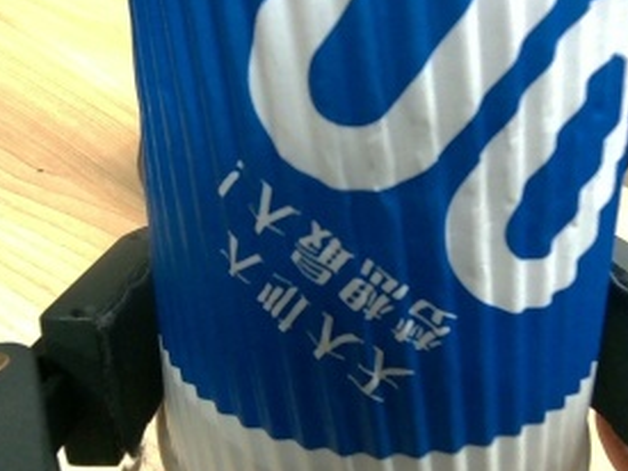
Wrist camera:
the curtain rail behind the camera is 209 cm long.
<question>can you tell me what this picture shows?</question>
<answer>it's a close-up of a ribbed blue and silver container with chinese writing on it, between black gripper fingers over a pale wooden surface.</answer>
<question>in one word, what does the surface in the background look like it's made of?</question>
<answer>wood</answer>
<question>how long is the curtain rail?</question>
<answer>209 cm</answer>
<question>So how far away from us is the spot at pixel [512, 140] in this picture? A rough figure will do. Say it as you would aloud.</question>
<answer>Forty-two millimetres.</answer>
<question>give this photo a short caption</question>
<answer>a ribbed blue and silver container up close between black gripper fingers.</answer>
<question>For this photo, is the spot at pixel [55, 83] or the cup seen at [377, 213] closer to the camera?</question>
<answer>The cup seen at [377, 213].</answer>
